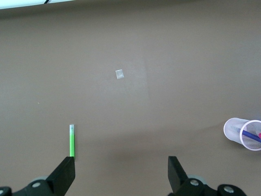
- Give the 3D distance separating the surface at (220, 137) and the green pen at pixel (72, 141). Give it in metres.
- Roughly 0.523 metres.
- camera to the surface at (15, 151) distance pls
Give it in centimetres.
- Roughly 56.0 centimetres.
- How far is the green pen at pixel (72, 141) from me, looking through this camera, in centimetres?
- Roughly 55.4 centimetres.
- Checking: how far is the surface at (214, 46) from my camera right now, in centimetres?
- Roughly 56.2 centimetres.
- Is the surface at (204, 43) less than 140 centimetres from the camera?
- Yep.
